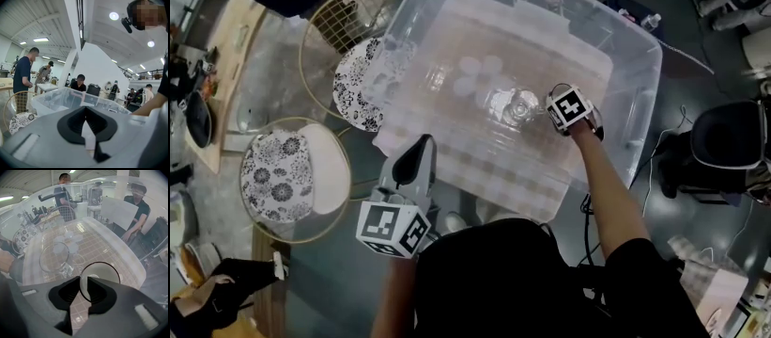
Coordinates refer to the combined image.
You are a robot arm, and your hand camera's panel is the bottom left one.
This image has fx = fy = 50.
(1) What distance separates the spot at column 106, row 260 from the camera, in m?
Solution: 0.217 m
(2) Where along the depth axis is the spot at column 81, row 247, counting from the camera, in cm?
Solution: 25.4 cm
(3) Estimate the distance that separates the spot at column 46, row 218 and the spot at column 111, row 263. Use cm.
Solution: 49.9 cm
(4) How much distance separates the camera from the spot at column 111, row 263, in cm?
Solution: 21.0 cm
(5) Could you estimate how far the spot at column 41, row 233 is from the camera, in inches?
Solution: 13.1 in
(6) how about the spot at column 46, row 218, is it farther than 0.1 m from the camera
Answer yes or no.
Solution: Yes
